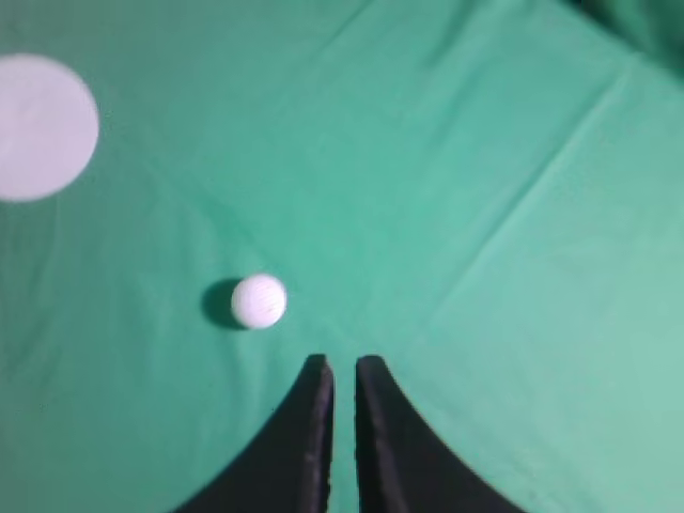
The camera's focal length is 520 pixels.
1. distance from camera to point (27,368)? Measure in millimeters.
407 millimeters.
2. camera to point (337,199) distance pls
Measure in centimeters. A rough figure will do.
45 centimeters.
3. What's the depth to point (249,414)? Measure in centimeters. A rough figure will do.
40 centimeters.
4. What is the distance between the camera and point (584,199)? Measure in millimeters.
456 millimeters.
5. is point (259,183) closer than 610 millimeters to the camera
Yes.
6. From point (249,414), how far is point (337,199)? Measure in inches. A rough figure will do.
7 inches.
